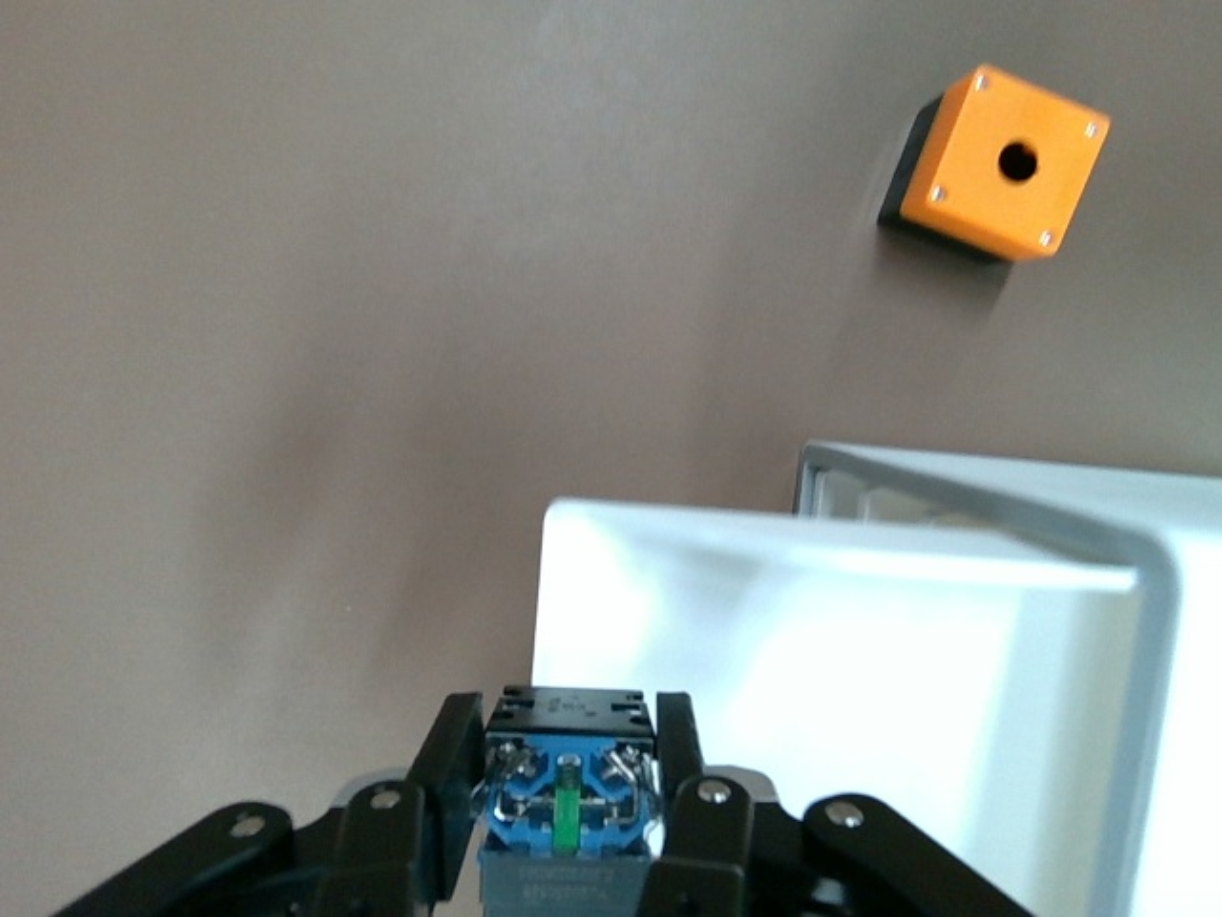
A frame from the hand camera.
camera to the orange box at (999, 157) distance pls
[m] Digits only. 0.377
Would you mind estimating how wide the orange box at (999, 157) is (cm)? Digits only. 9.6
